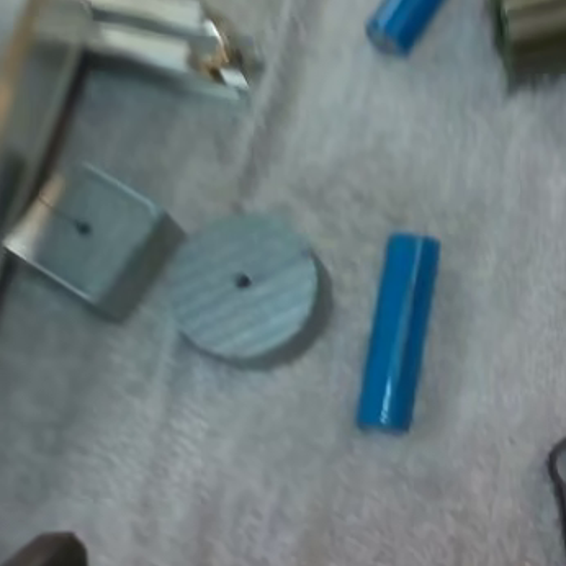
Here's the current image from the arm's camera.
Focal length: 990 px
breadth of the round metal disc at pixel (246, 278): 5 centimetres
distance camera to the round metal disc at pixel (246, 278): 32 centimetres
